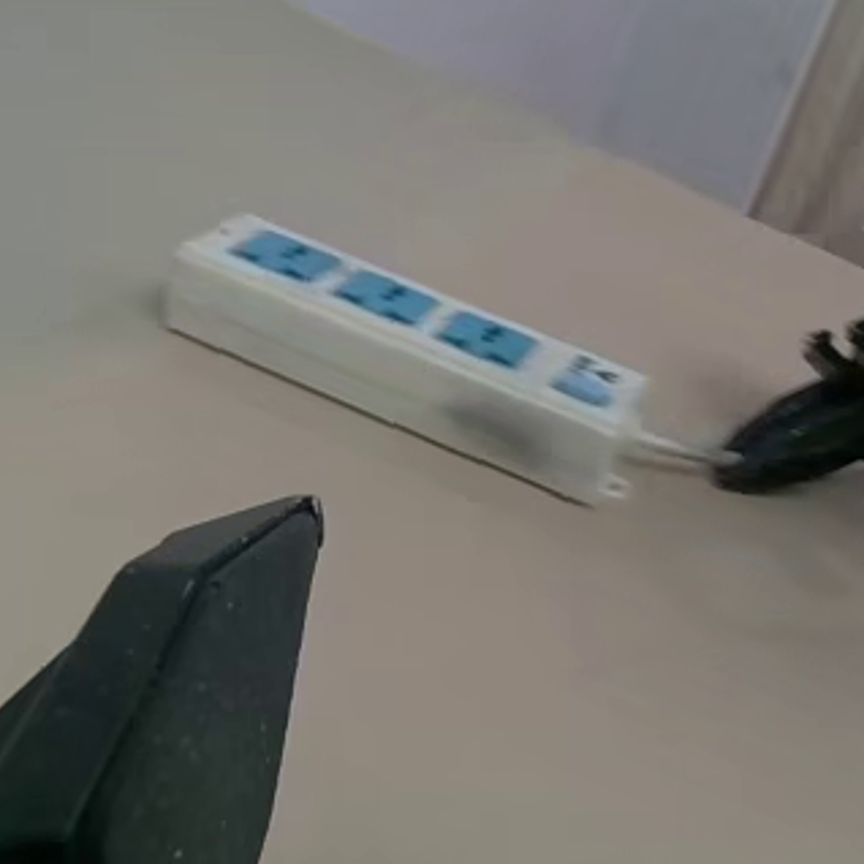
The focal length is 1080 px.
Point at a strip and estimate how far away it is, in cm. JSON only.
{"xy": [403, 330], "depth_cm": 38.5}
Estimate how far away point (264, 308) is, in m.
0.391
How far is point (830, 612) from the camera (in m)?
0.383
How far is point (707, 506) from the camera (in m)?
0.416
